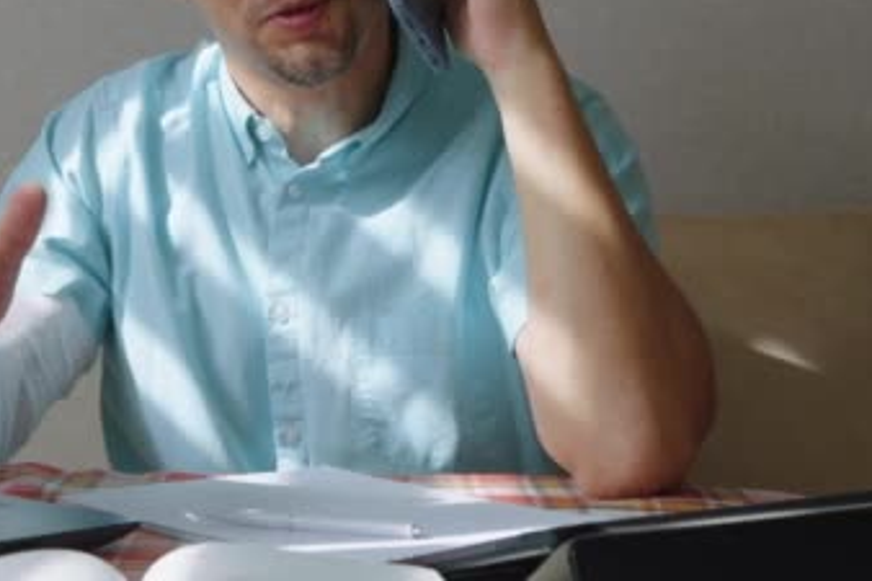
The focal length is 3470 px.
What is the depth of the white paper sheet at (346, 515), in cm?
165.1
